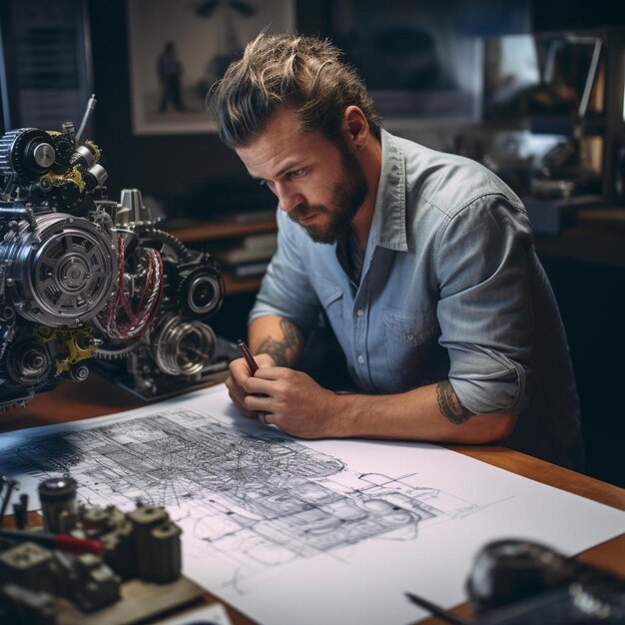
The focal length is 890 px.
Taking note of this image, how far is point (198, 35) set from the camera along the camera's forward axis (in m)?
3.45

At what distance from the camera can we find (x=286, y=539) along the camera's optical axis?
1.20 meters

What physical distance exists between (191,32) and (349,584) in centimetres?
279

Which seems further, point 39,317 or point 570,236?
point 570,236

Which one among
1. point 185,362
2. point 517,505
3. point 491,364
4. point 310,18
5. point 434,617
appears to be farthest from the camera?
point 310,18

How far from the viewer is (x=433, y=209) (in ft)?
5.54

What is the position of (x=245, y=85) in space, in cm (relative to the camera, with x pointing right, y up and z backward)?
(-12, 42, -164)

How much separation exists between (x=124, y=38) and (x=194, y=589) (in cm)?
266

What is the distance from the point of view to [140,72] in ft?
10.9

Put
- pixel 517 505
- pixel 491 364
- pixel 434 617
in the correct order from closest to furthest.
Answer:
1. pixel 434 617
2. pixel 517 505
3. pixel 491 364

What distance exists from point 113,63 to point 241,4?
0.61 metres

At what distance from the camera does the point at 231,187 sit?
11.8ft

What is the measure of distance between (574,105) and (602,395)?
3.84 feet

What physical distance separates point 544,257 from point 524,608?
8.32 feet

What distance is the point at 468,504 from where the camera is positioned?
130cm

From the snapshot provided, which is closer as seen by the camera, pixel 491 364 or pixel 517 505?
pixel 517 505

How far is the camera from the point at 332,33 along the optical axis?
3.79 meters

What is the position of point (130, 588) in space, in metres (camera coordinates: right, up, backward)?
(-0.21, -0.32, -1.04)

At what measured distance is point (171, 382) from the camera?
185 cm

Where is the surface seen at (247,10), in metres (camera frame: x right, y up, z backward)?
(-0.26, 1.21, -3.56)

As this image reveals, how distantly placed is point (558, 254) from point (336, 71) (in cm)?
163

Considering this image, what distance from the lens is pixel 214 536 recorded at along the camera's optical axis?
1212mm

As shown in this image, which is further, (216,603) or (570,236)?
(570,236)
